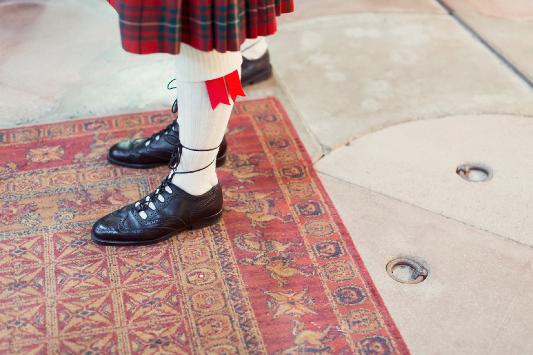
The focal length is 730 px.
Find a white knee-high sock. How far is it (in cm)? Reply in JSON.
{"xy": [200, 115], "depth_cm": 147.4}
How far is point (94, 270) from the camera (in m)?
1.571
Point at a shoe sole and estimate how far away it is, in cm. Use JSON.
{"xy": [145, 242], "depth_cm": 162.7}
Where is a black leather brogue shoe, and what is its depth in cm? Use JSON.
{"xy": [159, 216], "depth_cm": 160.9}
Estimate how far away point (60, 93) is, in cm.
214.2
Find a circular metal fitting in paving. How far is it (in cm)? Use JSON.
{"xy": [406, 271], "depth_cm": 162.7}
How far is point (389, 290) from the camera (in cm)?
157.0
